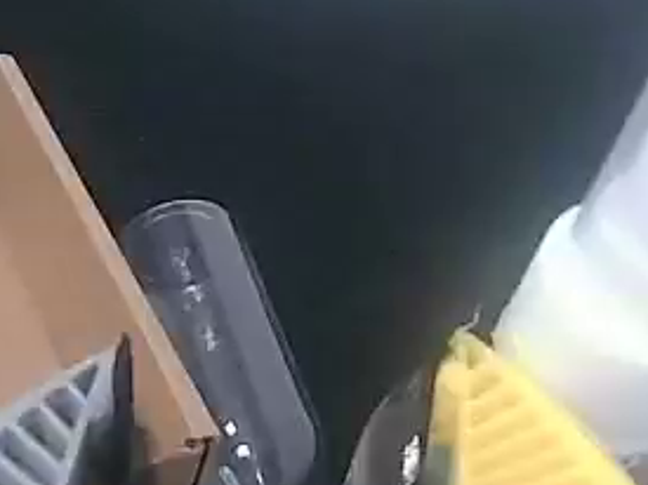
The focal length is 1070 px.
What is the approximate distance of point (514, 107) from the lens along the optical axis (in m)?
0.489

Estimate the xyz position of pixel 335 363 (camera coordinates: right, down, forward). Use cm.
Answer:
(0.4, 3.9, 34.5)

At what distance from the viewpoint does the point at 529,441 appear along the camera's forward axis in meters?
0.111

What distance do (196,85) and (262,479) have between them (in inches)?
7.69

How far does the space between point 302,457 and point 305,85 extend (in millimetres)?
199

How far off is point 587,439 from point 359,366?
0.237 m

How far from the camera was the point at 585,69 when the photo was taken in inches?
20.81

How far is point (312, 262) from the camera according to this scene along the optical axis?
0.379 meters

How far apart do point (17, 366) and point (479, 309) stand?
162 millimetres

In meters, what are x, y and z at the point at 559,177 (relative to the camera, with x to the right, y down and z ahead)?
(0.098, -0.027, 0.455)

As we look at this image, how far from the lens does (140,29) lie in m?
0.463

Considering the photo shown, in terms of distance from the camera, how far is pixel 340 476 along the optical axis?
1.025ft

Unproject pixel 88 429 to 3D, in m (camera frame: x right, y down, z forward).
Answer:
(-0.025, 0.020, 0.113)

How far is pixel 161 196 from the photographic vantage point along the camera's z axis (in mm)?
385

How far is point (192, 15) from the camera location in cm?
48.2

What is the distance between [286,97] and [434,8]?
12.8 centimetres

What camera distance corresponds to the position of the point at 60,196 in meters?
0.301
